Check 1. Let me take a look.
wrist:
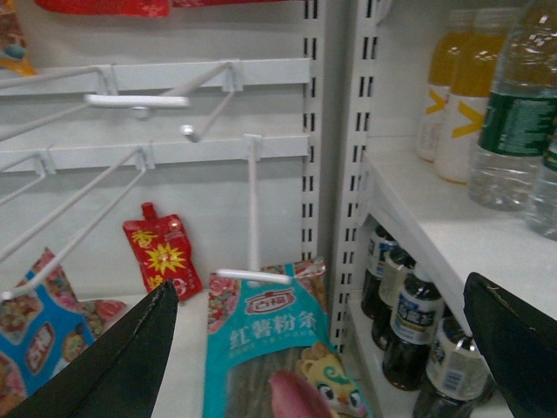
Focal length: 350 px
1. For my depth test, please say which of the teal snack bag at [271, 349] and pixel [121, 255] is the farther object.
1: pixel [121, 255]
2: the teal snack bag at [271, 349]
1: pixel [121, 255]
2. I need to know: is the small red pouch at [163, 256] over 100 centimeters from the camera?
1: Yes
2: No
2: No
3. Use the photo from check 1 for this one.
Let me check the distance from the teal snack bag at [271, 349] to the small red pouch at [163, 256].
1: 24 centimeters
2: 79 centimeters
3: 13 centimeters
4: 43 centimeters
1: 24 centimeters
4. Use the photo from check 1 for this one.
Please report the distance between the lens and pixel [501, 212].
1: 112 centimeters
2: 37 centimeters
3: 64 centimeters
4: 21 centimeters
2: 37 centimeters
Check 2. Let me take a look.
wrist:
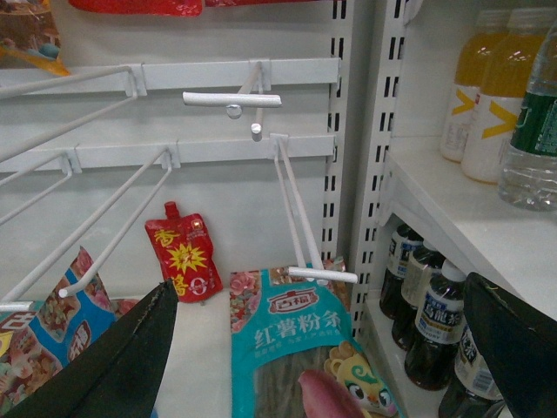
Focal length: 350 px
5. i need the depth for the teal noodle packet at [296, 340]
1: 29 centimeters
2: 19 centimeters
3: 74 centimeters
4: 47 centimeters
4: 47 centimeters
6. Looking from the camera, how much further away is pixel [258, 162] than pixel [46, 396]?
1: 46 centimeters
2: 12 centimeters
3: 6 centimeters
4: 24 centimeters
1: 46 centimeters
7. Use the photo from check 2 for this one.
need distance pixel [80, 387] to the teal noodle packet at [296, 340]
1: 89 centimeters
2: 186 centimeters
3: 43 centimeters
3: 43 centimeters
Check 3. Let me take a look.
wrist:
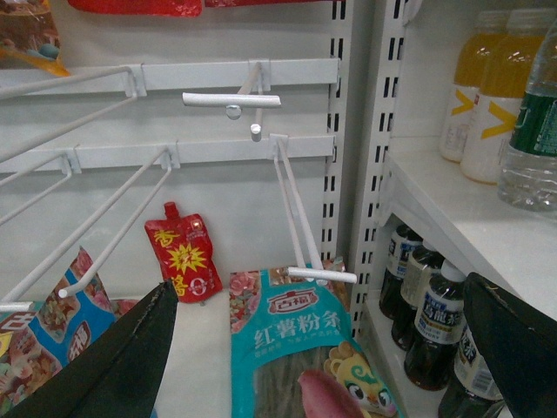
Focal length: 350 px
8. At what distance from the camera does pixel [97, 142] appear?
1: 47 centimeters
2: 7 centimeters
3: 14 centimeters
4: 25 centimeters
1: 47 centimeters
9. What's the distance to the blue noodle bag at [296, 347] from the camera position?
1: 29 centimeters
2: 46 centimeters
2: 46 centimeters
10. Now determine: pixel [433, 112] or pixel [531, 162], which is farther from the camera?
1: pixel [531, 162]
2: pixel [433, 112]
2: pixel [433, 112]
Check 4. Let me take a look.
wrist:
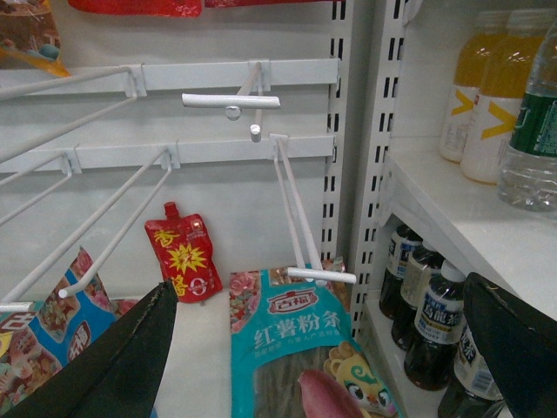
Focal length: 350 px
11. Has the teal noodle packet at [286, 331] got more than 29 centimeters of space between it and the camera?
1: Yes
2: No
1: Yes
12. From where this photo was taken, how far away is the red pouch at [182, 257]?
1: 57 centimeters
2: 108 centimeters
1: 57 centimeters
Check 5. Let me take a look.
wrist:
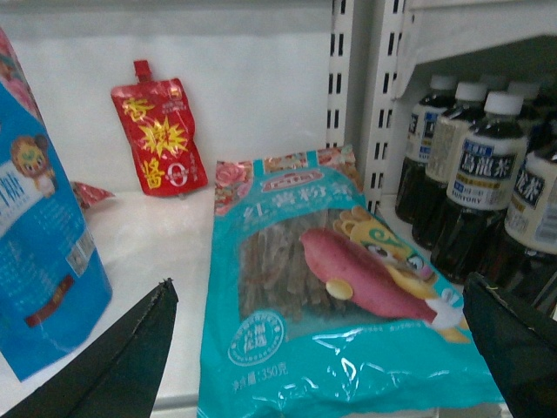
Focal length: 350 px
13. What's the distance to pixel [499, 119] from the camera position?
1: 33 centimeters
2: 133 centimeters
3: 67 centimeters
1: 33 centimeters
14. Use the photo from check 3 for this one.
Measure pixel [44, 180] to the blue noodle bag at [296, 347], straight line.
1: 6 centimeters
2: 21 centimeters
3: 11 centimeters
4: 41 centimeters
4: 41 centimeters
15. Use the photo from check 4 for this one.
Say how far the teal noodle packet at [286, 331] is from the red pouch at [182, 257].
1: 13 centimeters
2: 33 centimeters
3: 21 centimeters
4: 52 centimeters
3: 21 centimeters
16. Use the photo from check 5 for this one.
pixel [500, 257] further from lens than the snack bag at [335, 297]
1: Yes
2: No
1: Yes
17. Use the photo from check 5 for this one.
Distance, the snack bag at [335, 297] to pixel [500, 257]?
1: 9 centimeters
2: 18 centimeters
2: 18 centimeters
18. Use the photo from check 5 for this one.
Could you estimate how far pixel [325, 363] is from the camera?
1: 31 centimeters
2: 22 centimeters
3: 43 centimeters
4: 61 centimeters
2: 22 centimeters
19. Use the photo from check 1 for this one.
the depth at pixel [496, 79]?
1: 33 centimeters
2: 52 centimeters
1: 33 centimeters
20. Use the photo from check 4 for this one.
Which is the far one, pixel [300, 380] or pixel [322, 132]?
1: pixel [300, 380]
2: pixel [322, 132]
2: pixel [322, 132]
